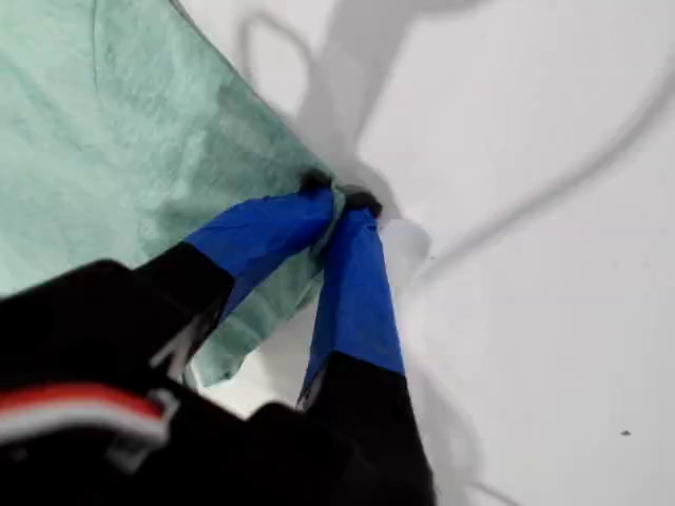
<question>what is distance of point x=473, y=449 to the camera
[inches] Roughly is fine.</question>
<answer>Its depth is about 9 in.</answer>
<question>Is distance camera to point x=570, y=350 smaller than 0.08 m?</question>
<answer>no</answer>
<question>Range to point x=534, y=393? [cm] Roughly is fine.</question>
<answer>Roughly 21 cm from the viewpoint.</answer>
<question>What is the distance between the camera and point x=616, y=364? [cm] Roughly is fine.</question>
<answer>Roughly 19 cm.</answer>
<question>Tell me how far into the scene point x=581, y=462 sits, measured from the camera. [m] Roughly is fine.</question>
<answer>The depth is 0.21 m.</answer>
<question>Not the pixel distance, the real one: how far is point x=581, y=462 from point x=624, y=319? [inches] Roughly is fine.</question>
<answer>Looks like 3 in.</answer>
